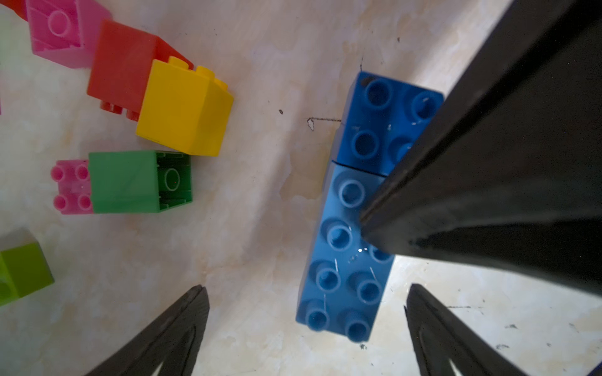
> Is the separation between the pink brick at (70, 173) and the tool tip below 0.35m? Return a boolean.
True
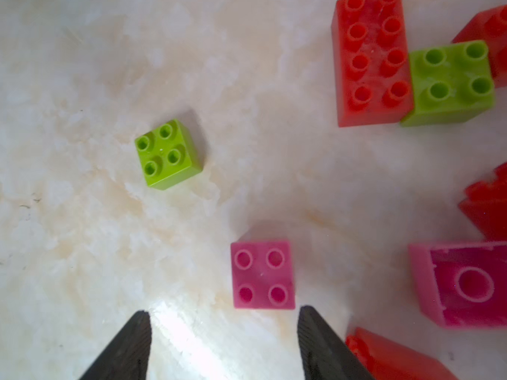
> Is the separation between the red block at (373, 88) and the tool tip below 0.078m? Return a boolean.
False
